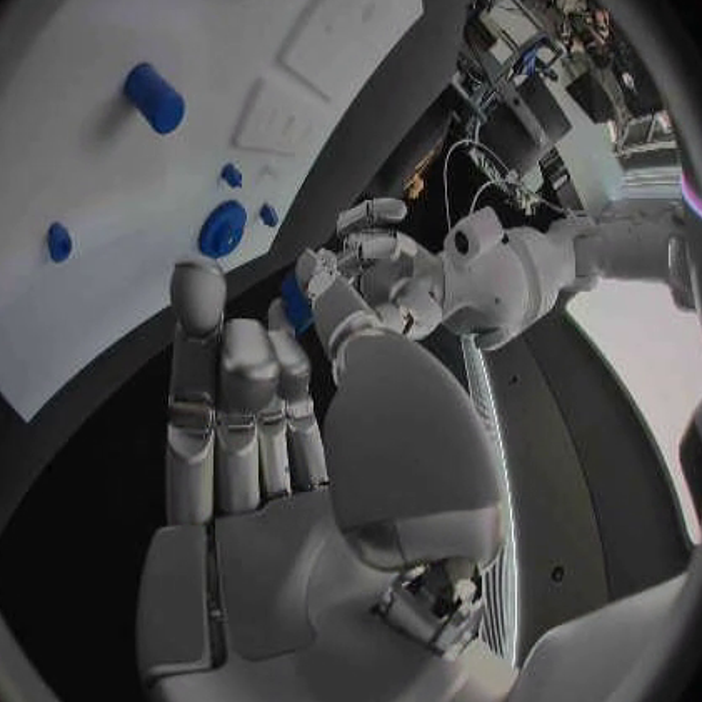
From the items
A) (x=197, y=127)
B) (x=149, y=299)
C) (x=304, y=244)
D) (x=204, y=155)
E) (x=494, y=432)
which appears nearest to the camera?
(x=197, y=127)

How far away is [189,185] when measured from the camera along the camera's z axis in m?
0.13

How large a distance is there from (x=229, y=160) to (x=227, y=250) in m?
0.08

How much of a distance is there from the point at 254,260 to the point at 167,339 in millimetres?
183

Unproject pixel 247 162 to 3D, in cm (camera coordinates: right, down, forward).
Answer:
(-9.3, -14.4, 16.9)

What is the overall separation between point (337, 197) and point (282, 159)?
0.32 metres

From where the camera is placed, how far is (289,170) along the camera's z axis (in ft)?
0.80

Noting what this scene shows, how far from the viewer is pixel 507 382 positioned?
1.84 m

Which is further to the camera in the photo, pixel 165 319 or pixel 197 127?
pixel 165 319

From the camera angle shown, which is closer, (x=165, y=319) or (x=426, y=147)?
(x=165, y=319)

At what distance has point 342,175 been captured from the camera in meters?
0.42

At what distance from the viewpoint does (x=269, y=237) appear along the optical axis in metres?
0.34

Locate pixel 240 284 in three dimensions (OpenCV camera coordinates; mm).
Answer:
(-205, -103, 384)

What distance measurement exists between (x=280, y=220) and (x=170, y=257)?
0.668 ft

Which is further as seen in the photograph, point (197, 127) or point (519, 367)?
point (519, 367)

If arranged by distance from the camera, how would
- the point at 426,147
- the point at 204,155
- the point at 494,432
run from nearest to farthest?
the point at 204,155 → the point at 426,147 → the point at 494,432

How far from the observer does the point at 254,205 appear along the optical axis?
23.4 centimetres

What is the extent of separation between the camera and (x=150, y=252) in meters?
0.13

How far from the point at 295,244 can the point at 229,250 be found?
30.7cm

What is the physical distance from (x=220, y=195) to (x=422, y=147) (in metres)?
1.37

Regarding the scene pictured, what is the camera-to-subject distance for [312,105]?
17.5 cm

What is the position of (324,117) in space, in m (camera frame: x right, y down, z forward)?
(-0.025, -0.218, 0.208)

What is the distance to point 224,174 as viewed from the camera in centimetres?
15.1
